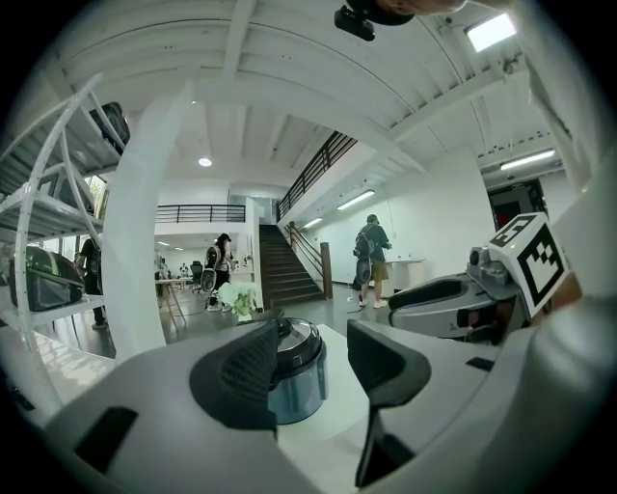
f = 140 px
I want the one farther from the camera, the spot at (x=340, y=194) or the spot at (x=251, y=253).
the spot at (x=340, y=194)

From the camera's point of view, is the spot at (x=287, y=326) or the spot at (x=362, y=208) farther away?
the spot at (x=362, y=208)

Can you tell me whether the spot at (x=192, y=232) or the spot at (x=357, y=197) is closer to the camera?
the spot at (x=357, y=197)

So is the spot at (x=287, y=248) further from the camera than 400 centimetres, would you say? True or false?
true

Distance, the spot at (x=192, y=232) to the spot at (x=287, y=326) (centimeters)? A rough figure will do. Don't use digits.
six hundred ninety-four centimetres

